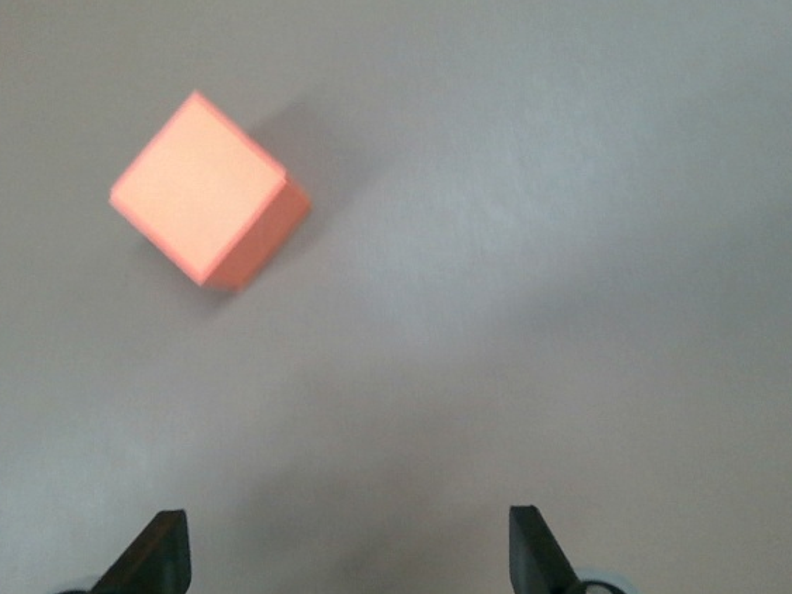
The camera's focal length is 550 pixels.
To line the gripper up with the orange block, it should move 0.070 m left and 0.105 m up.
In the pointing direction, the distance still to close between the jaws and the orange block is 0.093 m.
